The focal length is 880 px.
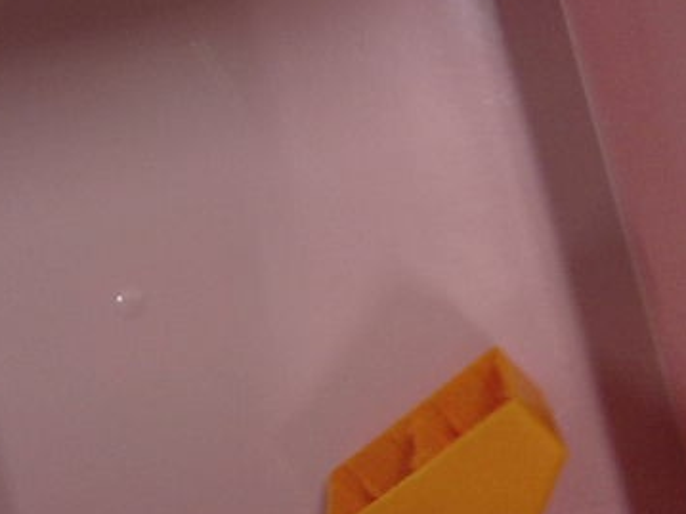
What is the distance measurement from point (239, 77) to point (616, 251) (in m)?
0.12

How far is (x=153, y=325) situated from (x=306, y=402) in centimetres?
5.3

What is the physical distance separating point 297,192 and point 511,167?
6.5cm

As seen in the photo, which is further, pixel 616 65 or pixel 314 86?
pixel 314 86

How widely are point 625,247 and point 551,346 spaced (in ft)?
0.12

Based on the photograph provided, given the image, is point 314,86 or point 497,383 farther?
point 314,86

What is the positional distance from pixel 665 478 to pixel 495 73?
126 mm

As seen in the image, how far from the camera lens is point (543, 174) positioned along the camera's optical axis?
27.1cm

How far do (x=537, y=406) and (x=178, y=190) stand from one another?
4.84 inches

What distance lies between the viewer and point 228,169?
0.28 m

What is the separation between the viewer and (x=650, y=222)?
0.831ft

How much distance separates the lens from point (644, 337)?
0.27 m

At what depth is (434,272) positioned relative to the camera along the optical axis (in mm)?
272

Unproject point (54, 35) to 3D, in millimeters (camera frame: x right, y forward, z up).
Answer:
(-95, 279, 73)

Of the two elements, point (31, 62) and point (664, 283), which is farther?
point (31, 62)

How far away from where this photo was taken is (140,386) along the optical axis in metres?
0.27

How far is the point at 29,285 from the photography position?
0.906 feet

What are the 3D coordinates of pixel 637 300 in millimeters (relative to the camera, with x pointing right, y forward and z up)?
(85, 269, -12)

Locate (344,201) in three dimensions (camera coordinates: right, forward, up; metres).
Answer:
(0.000, 0.273, 0.017)

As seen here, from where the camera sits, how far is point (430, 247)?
10.70 inches

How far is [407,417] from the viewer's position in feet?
0.86
